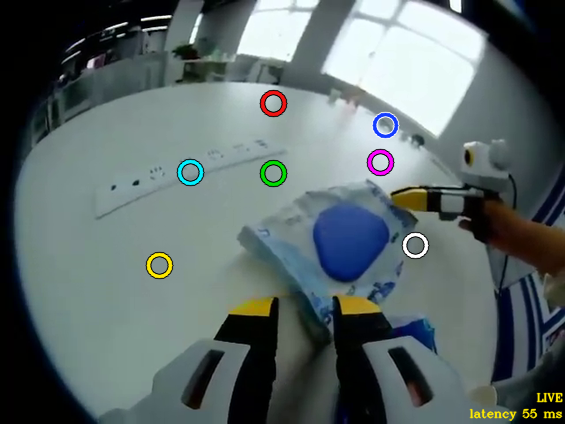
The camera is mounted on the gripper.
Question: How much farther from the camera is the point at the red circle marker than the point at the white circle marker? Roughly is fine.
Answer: About 10 inches

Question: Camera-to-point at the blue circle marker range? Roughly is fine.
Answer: About 41 inches

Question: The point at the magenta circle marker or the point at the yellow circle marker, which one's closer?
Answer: The point at the yellow circle marker

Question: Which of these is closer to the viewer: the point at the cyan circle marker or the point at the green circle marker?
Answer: The point at the cyan circle marker

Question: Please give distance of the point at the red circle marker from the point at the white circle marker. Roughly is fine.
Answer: About 21 inches

